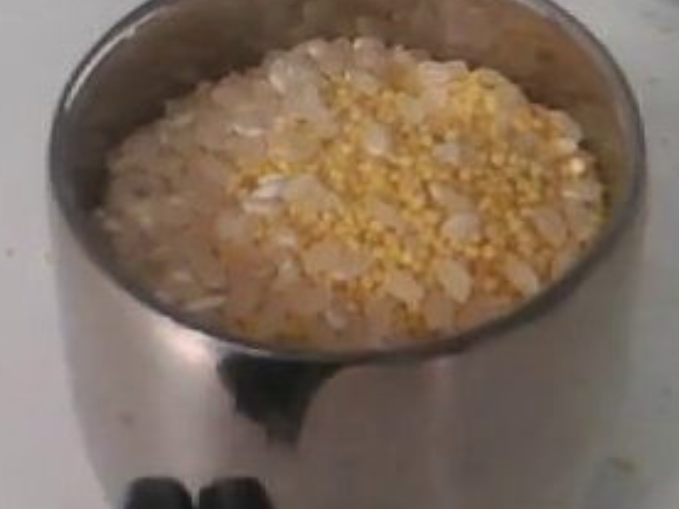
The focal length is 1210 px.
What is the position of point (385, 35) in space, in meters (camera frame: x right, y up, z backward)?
(0.006, 0.029, -0.164)

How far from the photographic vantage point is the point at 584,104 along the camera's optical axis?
150 mm

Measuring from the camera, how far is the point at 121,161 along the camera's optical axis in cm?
14.8

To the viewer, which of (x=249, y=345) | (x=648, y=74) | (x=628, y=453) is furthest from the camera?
(x=648, y=74)

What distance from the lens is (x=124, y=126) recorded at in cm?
15.1

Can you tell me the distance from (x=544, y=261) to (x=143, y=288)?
0.04m

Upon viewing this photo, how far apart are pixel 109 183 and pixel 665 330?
10.9 cm

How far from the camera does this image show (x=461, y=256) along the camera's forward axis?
0.13m

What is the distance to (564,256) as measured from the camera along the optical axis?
13.3 centimetres

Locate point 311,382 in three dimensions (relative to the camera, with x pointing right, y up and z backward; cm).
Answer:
(-0.3, -1.2, -11.7)

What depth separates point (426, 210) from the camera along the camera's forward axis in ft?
0.44

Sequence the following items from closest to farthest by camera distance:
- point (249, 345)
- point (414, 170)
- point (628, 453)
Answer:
point (249, 345) < point (414, 170) < point (628, 453)

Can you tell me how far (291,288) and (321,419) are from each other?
16 millimetres

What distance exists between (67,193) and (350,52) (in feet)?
0.15

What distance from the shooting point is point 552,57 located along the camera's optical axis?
152 millimetres

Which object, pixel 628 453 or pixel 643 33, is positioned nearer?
pixel 628 453

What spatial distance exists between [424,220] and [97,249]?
0.04 m

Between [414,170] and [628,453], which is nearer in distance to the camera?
[414,170]

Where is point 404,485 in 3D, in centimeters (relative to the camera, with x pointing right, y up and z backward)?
(0.7, -2.4, -13.0)

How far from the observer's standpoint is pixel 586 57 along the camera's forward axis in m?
0.15

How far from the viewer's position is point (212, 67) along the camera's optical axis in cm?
16.0

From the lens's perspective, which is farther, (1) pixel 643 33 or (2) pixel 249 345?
(1) pixel 643 33

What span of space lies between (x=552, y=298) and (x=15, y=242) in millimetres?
133
